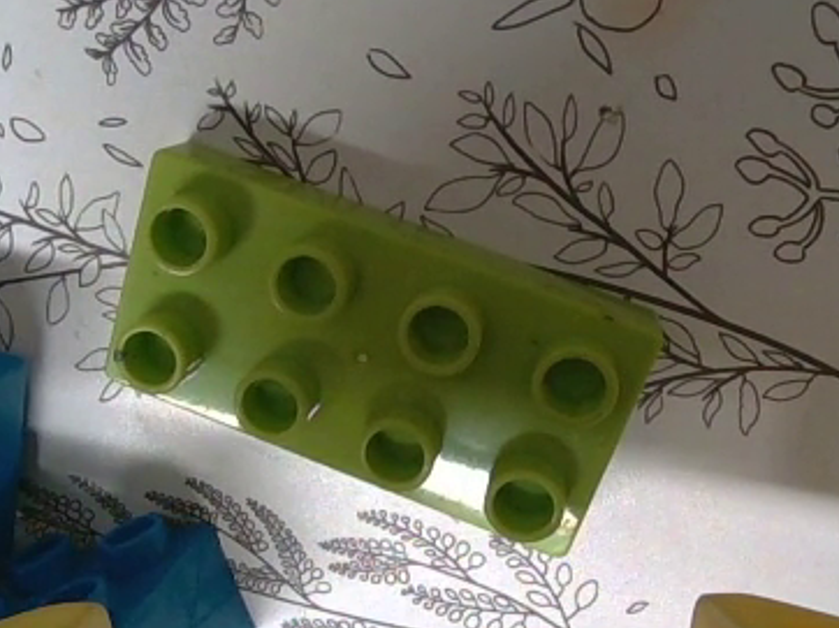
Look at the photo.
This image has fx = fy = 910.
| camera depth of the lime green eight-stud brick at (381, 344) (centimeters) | 11 |
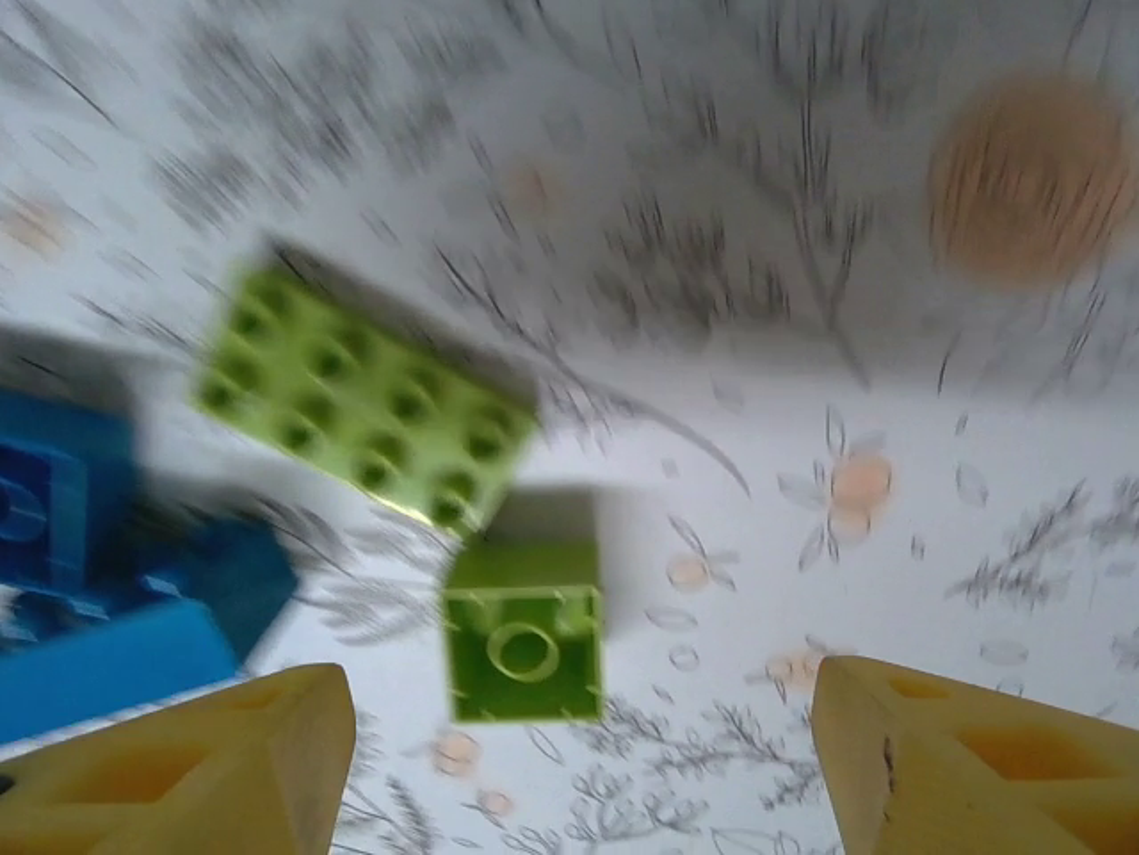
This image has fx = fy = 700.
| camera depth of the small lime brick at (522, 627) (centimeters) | 14 |
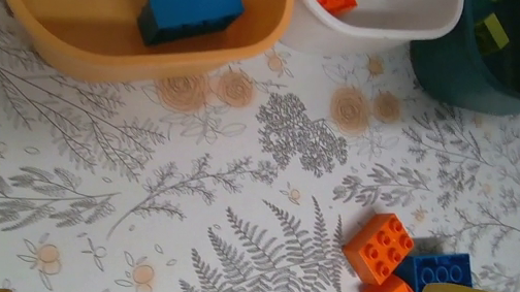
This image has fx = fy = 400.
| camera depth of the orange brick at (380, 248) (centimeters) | 30 |
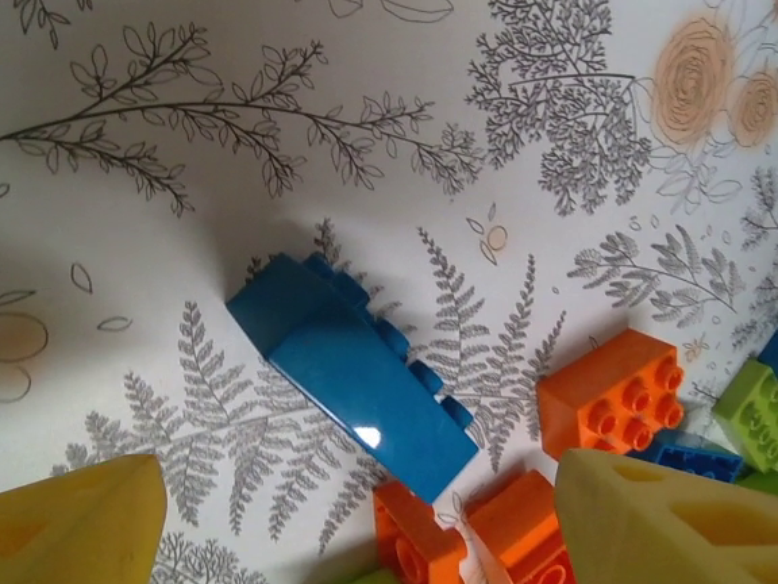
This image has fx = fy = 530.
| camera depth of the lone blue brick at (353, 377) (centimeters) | 11 |
